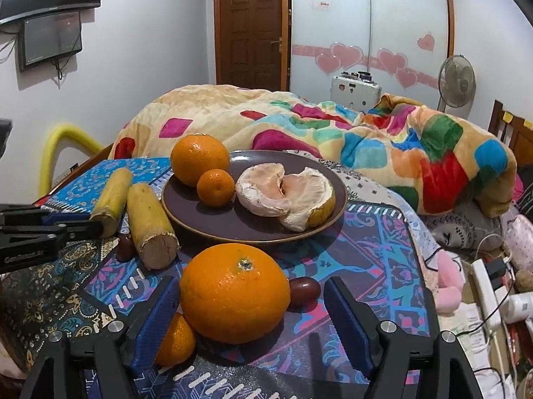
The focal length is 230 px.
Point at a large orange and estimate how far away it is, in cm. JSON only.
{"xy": [234, 291], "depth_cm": 10.7}
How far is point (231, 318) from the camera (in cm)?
10.3
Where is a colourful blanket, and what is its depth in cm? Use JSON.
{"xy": [330, 134], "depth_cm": 51.0}
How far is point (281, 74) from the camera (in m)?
1.673
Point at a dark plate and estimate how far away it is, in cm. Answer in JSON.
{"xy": [190, 214], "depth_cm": 21.5}
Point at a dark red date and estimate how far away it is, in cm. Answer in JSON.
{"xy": [303, 287], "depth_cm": 14.3}
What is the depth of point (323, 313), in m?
0.141
